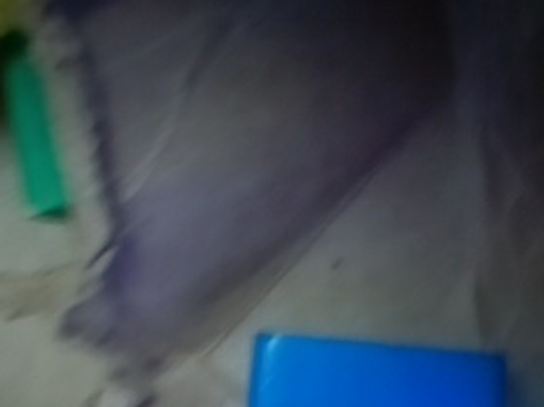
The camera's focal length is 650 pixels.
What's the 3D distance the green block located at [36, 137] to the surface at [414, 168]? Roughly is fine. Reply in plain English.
The green block located at [36, 137] and the surface at [414, 168] are 5 cm apart.
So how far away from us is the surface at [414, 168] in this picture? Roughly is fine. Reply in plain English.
Measured from the camera, the surface at [414, 168] is 10 cm away.
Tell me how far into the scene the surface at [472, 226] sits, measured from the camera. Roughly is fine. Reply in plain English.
In camera coordinates, the surface at [472, 226] has a depth of 9 cm.
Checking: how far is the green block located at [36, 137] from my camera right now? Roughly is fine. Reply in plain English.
As far as I can tell, the green block located at [36, 137] is 8 cm from the camera.
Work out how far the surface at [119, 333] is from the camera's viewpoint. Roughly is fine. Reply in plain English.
The surface at [119, 333] lies at roughly 8 cm from the camera.
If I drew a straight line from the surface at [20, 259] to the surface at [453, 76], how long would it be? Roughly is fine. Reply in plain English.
distance from the surface at [20, 259] to the surface at [453, 76] is roughly 7 cm
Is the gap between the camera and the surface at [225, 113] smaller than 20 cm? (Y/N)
Y.
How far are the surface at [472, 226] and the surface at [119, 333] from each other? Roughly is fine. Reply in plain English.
The actual distance between the surface at [472, 226] and the surface at [119, 333] is close to 5 cm.
